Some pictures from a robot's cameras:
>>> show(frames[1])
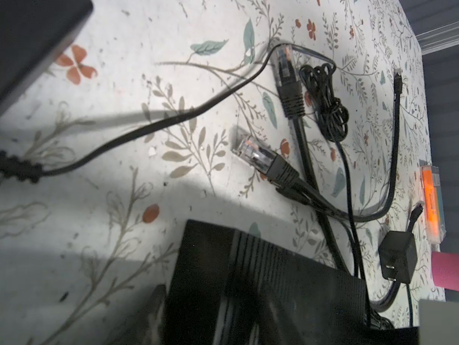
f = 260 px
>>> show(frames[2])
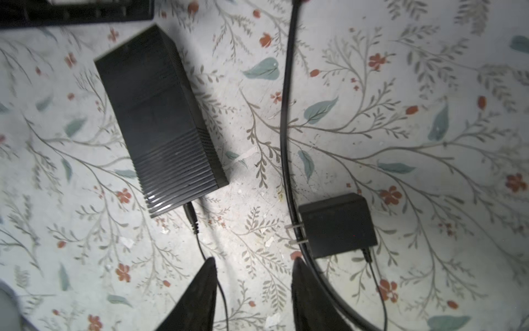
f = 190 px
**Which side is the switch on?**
left

